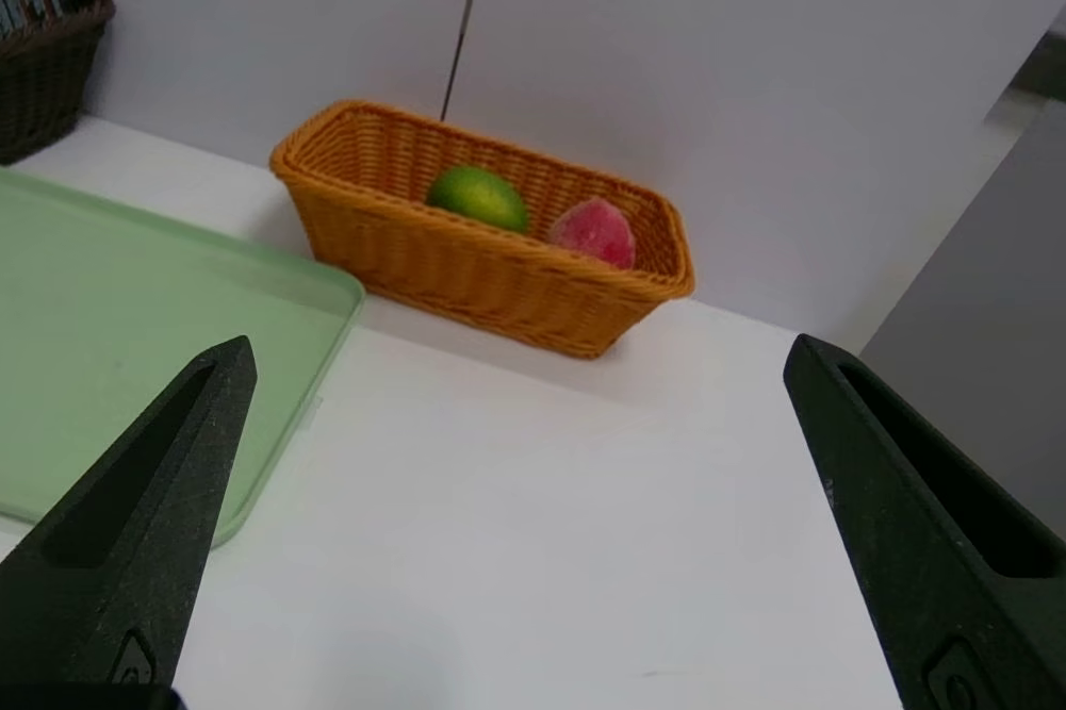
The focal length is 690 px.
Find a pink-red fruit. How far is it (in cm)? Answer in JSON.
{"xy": [591, 232], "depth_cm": 50.5}
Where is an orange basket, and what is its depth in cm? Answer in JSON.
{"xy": [475, 277], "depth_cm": 46.8}
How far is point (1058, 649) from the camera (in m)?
0.064
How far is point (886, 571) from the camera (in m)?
0.088
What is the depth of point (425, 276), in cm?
48.0
